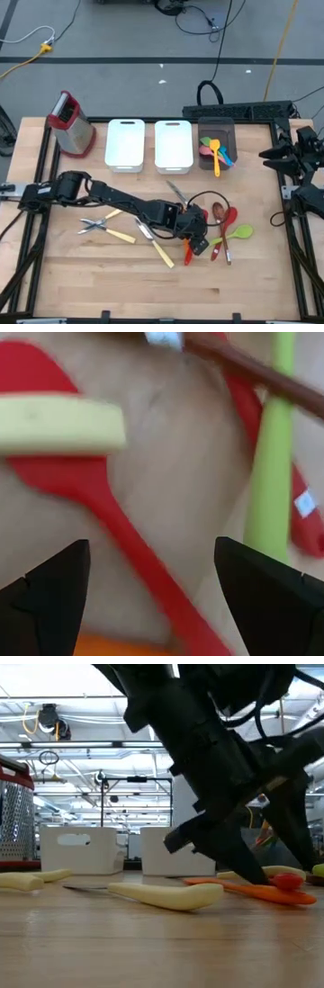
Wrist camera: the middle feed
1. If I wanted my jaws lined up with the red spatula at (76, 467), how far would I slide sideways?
28 millimetres to the left.
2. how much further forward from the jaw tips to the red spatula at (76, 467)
9 millimetres.
